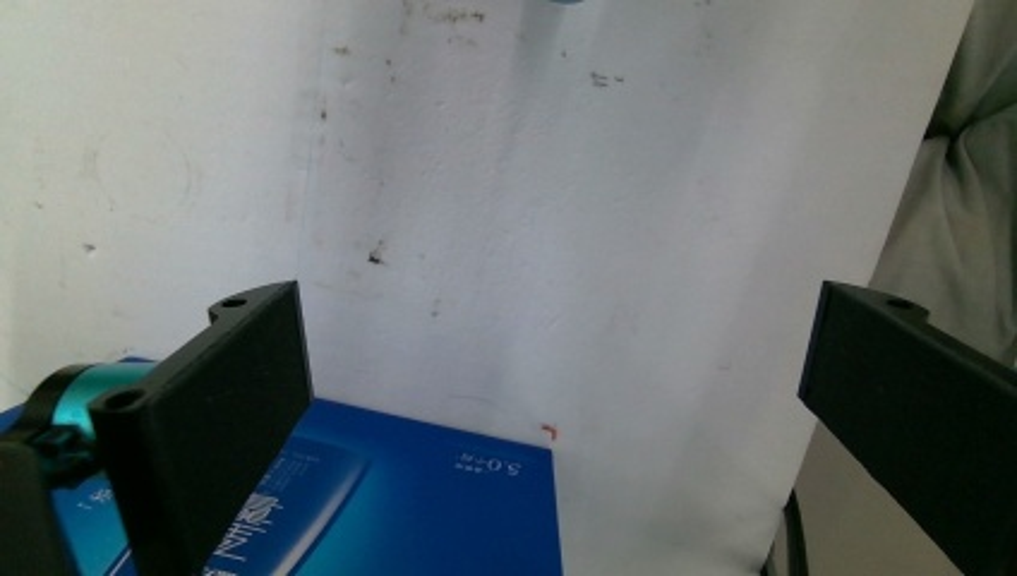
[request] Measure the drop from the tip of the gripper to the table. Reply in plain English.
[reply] The tips are 16.1cm up.
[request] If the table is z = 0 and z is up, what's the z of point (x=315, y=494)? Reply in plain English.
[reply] Its height is 8.1cm.
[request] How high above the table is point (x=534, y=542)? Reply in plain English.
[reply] Its height is 8.2cm.
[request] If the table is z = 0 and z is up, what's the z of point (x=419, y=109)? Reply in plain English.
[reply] Its height is 0.0cm.
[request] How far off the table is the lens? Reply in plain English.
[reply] The camera is at 27.0cm.
